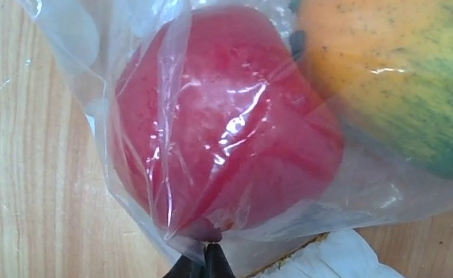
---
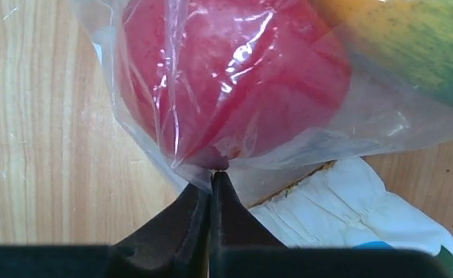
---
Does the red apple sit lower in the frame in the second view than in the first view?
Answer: no
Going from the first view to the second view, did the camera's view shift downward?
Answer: yes
